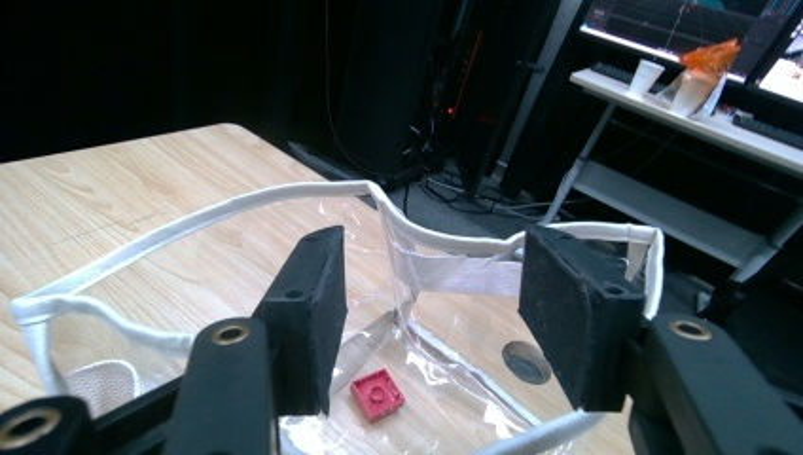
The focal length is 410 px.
From where this photo was taken, how far away is the small red plastic building block?
319 mm

will need to grip the small red plastic building block, how wide is it
32 mm

